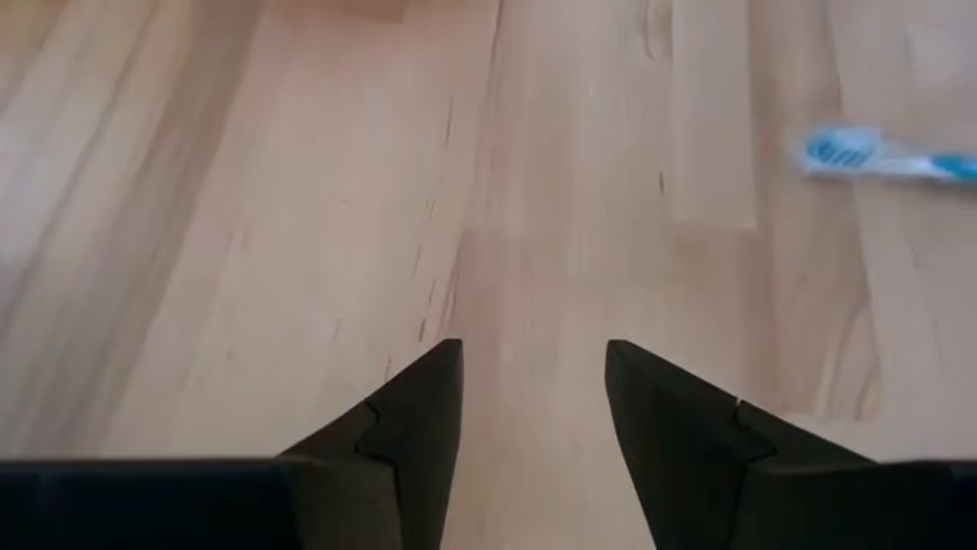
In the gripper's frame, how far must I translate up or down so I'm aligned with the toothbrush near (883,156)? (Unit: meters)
0.029 m up
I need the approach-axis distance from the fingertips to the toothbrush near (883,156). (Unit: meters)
About 0.158 m
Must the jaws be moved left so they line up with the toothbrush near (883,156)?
No
